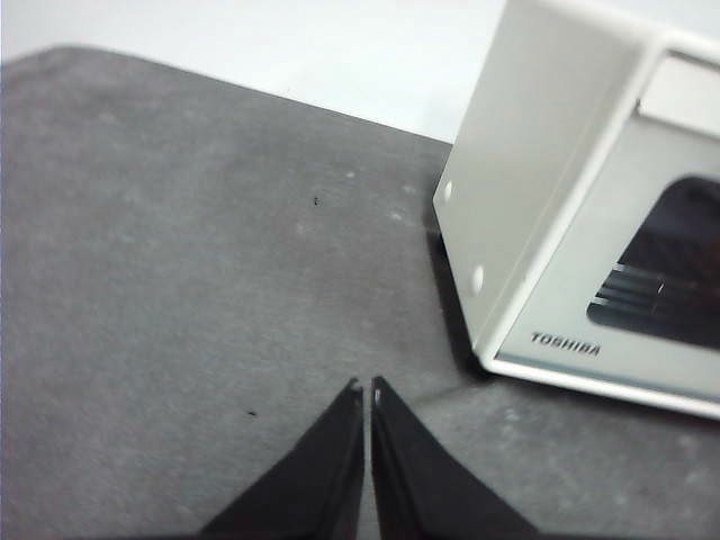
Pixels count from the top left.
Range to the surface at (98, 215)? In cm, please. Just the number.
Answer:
35.4
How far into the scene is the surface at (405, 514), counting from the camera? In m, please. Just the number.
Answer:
0.070
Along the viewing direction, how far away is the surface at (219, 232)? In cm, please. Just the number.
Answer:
37.8
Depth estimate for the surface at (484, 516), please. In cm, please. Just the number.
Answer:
6.8
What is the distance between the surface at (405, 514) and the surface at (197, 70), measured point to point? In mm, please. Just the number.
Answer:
697
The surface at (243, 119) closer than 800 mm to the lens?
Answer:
Yes.
